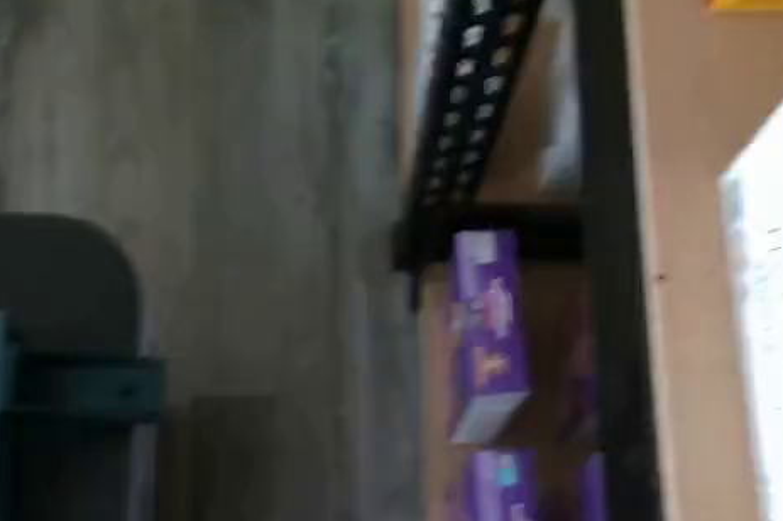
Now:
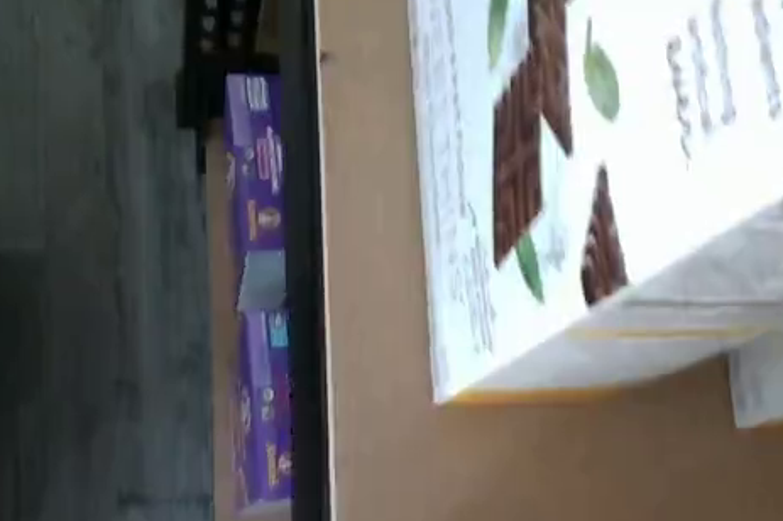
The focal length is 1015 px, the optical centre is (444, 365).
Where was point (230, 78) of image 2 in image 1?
[460, 235]
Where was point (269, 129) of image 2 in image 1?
[499, 280]
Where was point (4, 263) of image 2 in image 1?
[239, 402]
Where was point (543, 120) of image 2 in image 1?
out of view
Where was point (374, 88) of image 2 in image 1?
[702, 304]
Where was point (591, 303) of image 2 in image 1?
out of view
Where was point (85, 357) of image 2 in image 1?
[309, 490]
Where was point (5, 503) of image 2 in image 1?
out of view
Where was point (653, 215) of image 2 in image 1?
out of view
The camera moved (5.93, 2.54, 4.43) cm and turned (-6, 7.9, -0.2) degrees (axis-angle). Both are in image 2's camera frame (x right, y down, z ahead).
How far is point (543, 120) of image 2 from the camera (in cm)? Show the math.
In image 1: out of view, so can't triangulate
Depth by eye ≈ 19.4 cm
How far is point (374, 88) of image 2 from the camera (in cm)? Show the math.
In image 1: (702, 304)
Lens distortion: small
Without the rotation = (702, 304) rotated by (6, -7.9, 0.2) degrees = (560, 200)
Disparity in x = 560 - 374 = 186 px
Pixels from centre = 560 - 444 = 116 px
Depth = (focal length × move right - pixels from centre × move ahead) / disparity = (1015 × 5.93 - 116 × 4.43) / 186 = (6018.95 - 513.88) / 186 = 5505.07 / 186 = 29.6 cm
